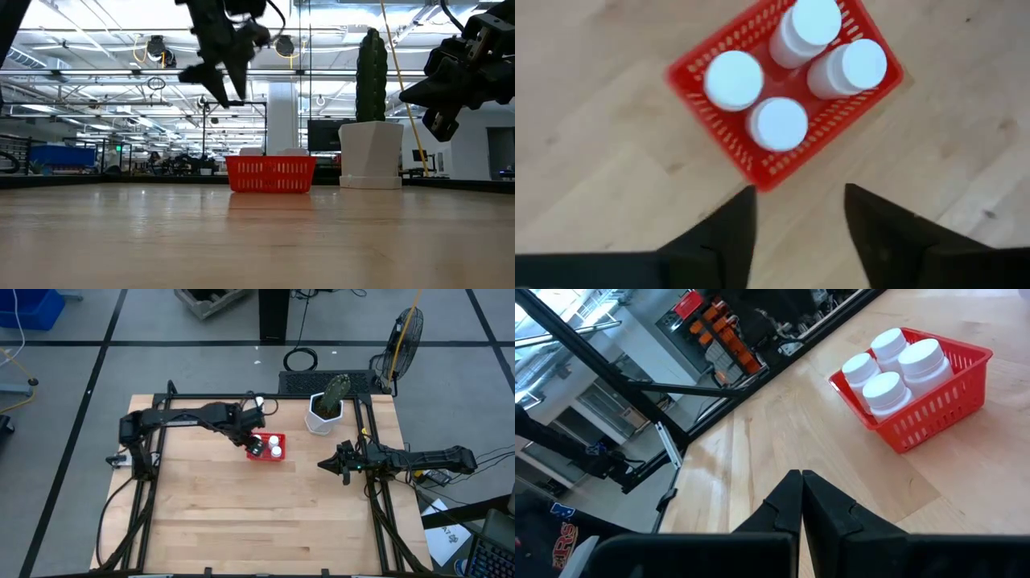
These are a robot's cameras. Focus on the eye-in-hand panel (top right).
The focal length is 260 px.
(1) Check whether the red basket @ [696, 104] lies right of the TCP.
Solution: No
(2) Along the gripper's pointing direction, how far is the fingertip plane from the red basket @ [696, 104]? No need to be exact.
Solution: The red basket @ [696, 104] is 9 cm ahead.
